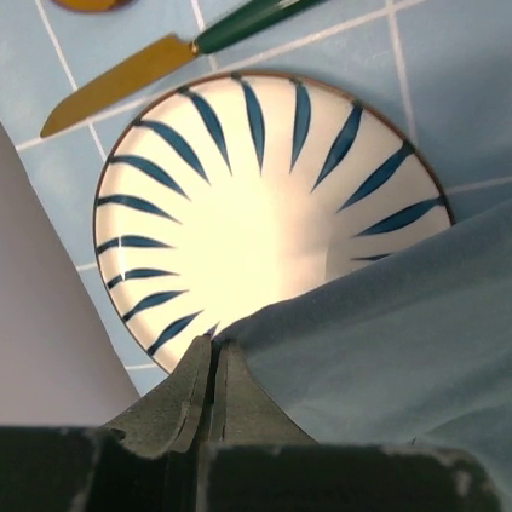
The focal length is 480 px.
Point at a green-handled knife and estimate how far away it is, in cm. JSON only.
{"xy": [170, 53], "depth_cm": 22.9}
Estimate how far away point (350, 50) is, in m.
0.207
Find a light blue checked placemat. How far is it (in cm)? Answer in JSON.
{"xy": [508, 90], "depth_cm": 19.4}
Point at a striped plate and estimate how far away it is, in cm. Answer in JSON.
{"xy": [256, 187], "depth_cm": 24.4}
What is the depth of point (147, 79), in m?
0.239
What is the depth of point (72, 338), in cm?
32.9
